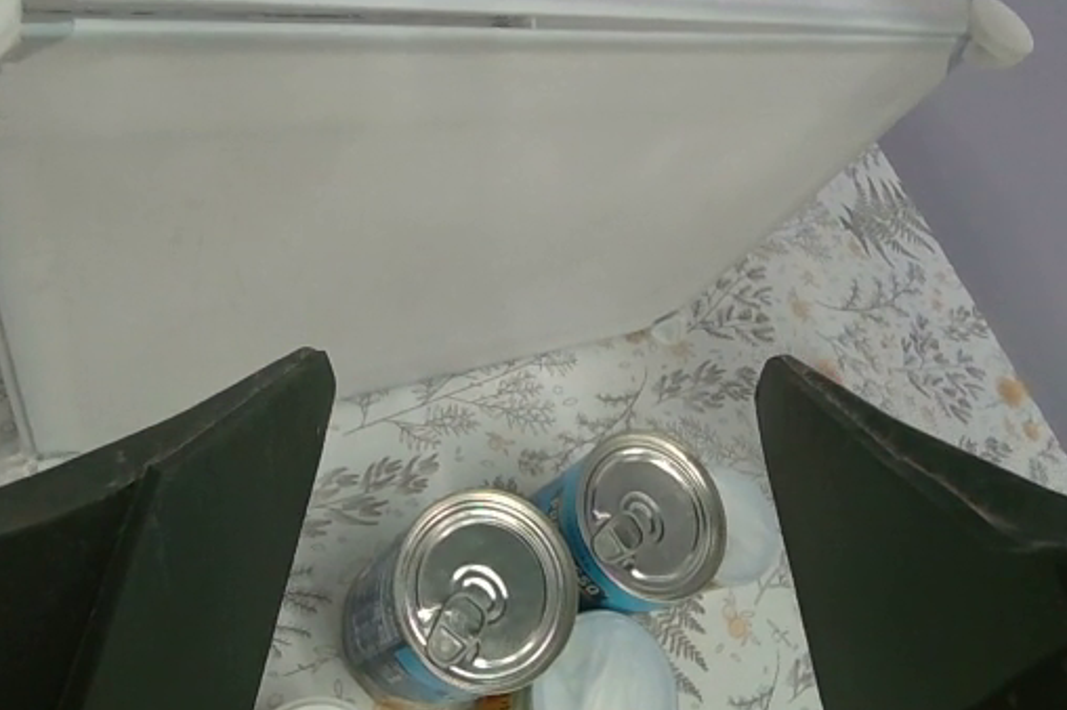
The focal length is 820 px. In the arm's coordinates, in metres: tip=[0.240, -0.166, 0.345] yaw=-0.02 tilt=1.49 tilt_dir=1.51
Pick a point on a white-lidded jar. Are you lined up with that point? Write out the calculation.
White-lidded jar: at (603, 704)
Where the gripper would land if it went straight down: (486, 422)
Error right in the picture ≈ 0.141 m
Error up in the picture ≈ -0.022 m
Picture right, in the arm's axes = (cos(yaw), sin(yaw)) = (cos(-0.02), sin(-0.02)) = (1.000, -0.020)
Picture up, in the arm's axes = (-sin(yaw), cos(yaw)) = (0.020, 1.000)
Move = error right × picture right + error up × picture up = 0.141 × (1.000, -0.020) + (-0.022) × (0.020, 1.000) = (0.141, -0.025) m
New position = tip + move = (0.240, -0.166) + (0.141, -0.025) = (0.381, -0.191) m
Distance to move = √(0.141² + (-0.025)²) = 0.143 m
Lined up (within 0.02 m)? 0.143 ≥ 0.02, so no
